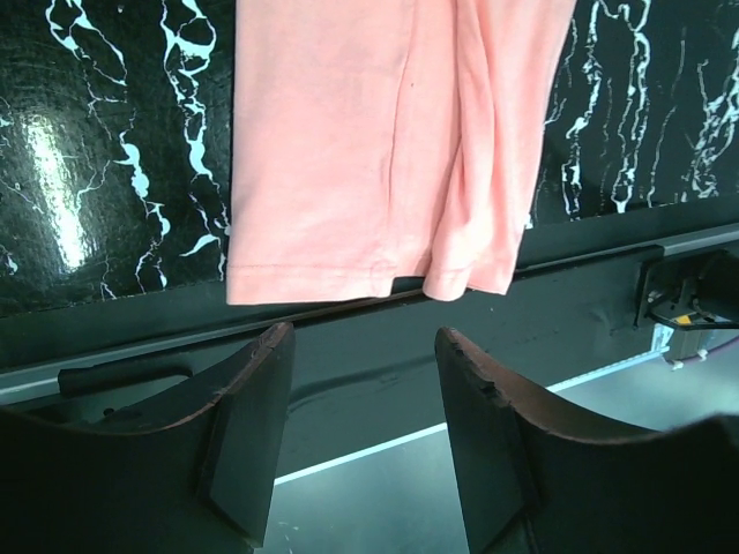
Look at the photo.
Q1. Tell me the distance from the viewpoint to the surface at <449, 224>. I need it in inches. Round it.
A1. 12 inches

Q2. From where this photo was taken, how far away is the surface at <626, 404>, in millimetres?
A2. 498 millimetres

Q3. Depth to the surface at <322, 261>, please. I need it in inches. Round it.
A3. 12 inches

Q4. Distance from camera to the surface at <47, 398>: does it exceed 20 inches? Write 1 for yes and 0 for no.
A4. 0

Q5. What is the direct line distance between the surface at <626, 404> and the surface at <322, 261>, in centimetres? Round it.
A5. 40 centimetres

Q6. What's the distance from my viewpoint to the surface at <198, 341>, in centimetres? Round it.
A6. 29 centimetres

